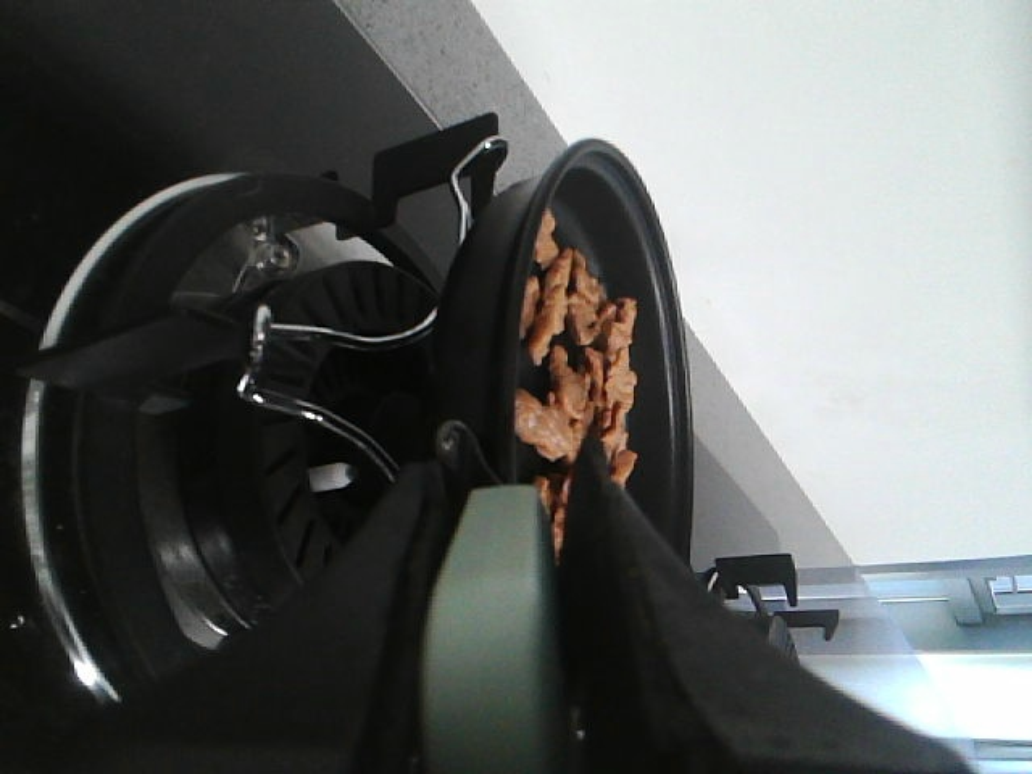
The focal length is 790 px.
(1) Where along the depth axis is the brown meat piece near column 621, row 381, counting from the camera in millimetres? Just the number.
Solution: 276
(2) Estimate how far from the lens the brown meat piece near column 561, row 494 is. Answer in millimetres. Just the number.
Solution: 239
